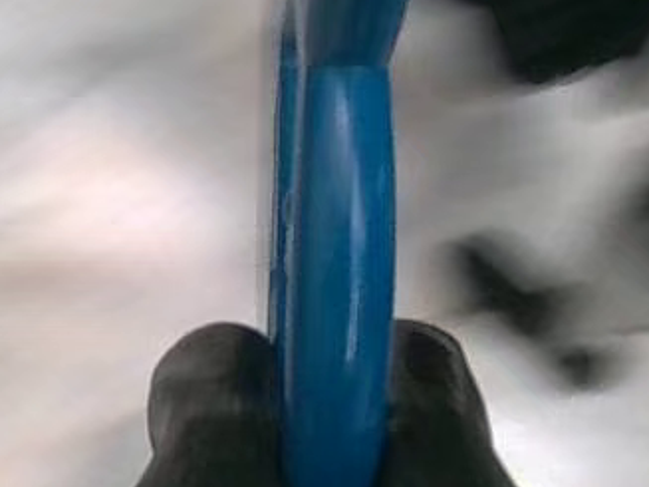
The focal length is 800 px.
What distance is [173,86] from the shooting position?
776 millimetres

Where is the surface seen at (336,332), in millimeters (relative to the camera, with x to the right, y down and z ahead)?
(1, 7, 66)

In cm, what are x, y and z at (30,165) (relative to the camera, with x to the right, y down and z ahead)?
(-27.6, -7.3, 73.4)

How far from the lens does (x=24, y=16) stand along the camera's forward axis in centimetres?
76.4

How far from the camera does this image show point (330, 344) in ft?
0.215

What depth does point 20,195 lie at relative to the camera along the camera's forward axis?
72.6 cm

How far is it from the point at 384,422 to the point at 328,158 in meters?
0.023

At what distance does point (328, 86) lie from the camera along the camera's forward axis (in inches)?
2.75

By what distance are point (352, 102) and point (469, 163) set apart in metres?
0.761

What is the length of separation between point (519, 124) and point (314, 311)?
0.802m

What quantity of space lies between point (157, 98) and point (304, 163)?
73.1cm

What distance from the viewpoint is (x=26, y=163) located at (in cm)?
73.3

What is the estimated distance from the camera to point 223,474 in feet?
0.202

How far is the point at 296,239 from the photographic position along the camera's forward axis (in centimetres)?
6.8

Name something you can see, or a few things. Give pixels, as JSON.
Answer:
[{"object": "blue hanger", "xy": [336, 243]}]
